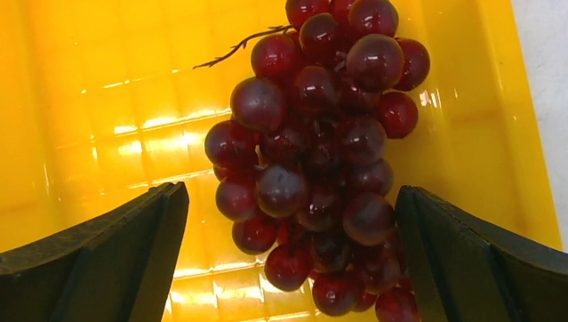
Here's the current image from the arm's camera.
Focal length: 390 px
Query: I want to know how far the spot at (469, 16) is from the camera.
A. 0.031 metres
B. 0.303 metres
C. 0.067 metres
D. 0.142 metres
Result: D. 0.142 metres
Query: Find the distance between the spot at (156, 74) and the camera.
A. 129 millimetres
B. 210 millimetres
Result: B. 210 millimetres
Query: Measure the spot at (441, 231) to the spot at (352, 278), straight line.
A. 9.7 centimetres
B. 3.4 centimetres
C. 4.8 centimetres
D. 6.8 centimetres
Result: D. 6.8 centimetres
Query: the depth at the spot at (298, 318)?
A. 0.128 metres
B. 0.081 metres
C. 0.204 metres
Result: C. 0.204 metres
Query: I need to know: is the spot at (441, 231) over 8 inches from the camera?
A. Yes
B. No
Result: B. No
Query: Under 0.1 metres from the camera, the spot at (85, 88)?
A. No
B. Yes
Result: A. No
